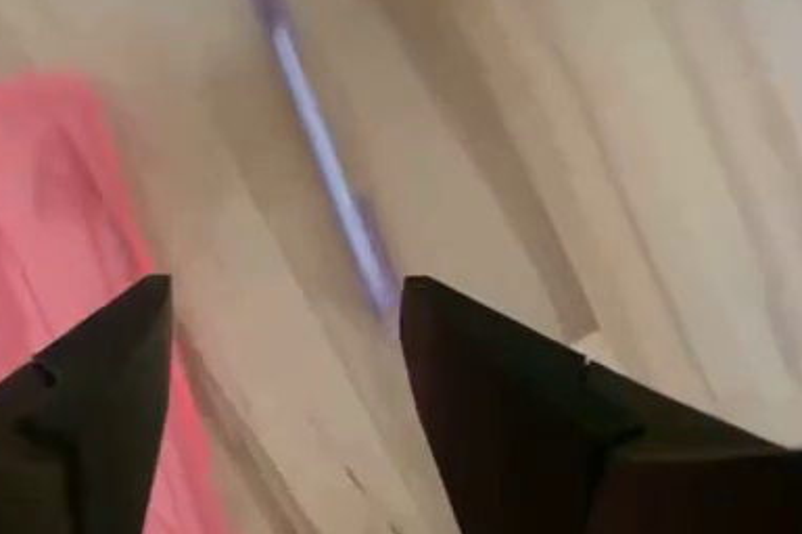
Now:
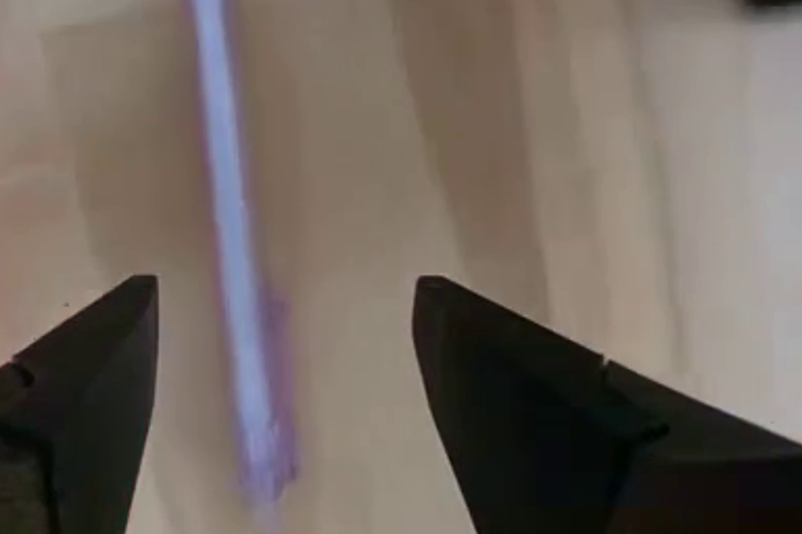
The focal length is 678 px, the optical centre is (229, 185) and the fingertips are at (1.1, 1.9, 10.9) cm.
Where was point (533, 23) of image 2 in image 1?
out of view
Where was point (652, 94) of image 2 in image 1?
[542, 25]
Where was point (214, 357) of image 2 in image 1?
[339, 243]
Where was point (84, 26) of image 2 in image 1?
[218, 75]
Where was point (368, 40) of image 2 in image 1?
[376, 35]
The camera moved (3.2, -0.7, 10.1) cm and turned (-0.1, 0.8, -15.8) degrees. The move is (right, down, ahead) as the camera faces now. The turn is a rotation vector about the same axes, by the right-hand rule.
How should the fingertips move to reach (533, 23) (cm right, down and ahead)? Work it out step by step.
In image 1: out of view, so can't triangulate
Depth ≈ 13.6 cm
Right of the camera = (x − centre x) × depth ÷ focal length = (533 − 229) × 13.6 ÷ 678 = 6.1 cm
Down from the camera = (y − centre y) × depth ÷ focal length = (23 − 185) × 13.6 ÷ 678 = -3.2 cm
Offset = (right, down, depth) − fingertips = (6.1, -3.2, 13.6) − (1.1, 1.9, 10.9) = (5.0, -5.1, 2.7) cm
If I closed now, would that point be between the fingertips? no
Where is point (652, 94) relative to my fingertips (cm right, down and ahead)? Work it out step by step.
In image 1: (542, 25)
Lens distortion: small
Corrected for the turn = (542, 25) rotated by (0.1, -0.8, 15.8) degrees = (562, 114)
Disparity in x = 562 − 652 = -90 px
Pixels from centre = 562 − 229 = 333 px
Depth = (focal length × move right − pixels from centre × move ahead) ÷ disparity = (678 × 3.2 − 333 × 10.1) ÷ (-90) = (2169.6 − 3363.3) ÷ (-90) = -1193.7 ÷ (-90) = 13.3 cm
Right of the camera = (x − centre x) × depth ÷ focal length = (652 − 229) × 13.3 ÷ 678 = 8.3 cm
Down from the camera = (y − centre y) × depth ÷ focal length = (94 − 185) × 13.3 ÷ 678 = -1.8 cm
Offset = (right, down, depth) − fingertips = (8.3, -1.8, 13.3) − (1.1, 1.9, 10.9) = (7.2, -3.7, 2.4) cm
If I closed now, would that point be between the fingertips? no
